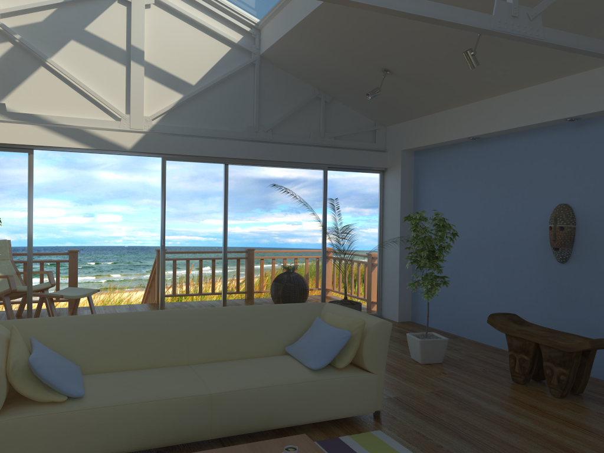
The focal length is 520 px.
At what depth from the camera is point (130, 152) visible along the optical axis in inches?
223

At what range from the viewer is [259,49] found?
6.23 meters

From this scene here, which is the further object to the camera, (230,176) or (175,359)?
(230,176)

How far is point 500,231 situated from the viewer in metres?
5.40

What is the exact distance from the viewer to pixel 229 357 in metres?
3.58

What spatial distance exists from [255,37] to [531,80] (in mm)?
3160

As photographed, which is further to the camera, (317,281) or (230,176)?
(317,281)

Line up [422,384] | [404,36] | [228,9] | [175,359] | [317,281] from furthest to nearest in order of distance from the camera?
[317,281] → [228,9] → [404,36] → [422,384] → [175,359]

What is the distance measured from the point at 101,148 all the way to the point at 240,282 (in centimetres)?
216

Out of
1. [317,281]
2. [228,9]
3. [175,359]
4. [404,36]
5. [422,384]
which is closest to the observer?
[175,359]

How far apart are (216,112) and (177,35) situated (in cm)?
94

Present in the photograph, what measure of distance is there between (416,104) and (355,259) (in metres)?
2.14

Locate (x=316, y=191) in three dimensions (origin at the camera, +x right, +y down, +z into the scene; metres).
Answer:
(0.18, -0.44, 6.60)

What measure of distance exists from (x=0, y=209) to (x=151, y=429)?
3566mm

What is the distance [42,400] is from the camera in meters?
2.59

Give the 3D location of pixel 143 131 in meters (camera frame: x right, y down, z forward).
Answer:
(-1.73, -1.04, 5.69)

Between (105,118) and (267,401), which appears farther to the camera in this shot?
(105,118)

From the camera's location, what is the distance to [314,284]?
6621 mm

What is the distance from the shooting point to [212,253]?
6071mm

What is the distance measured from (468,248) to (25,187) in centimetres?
474

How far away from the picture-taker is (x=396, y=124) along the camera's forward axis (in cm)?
677

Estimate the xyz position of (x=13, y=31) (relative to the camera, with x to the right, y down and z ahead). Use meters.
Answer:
(-2.85, -1.93, 5.18)

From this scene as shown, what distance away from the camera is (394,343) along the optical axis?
5533 mm
